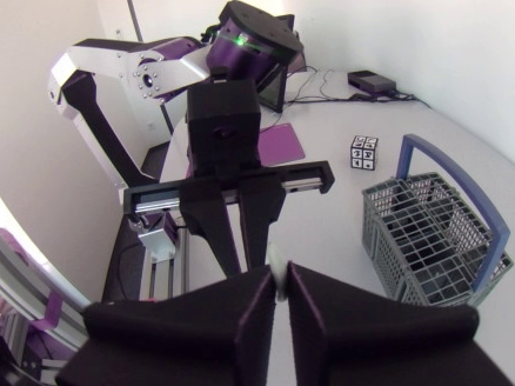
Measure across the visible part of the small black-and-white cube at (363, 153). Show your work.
True span ~ 8.0 cm
Edge pixels: (362, 168), (365, 136)
Apparent span = sqrt((365 - 362)**2 + (168 - 136)**2) = 32 px
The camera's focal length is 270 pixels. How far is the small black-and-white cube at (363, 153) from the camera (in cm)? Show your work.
Depth = focal length * true span / apparent span = 270 * 8.0 / 32 = 67.5 cm
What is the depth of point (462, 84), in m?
0.682
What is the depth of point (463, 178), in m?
0.245
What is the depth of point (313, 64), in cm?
205.1
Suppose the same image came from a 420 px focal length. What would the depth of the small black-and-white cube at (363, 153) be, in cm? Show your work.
Depth = focal length * true span / apparent span = 420 * 8.0 / 32 = 105.0 cm
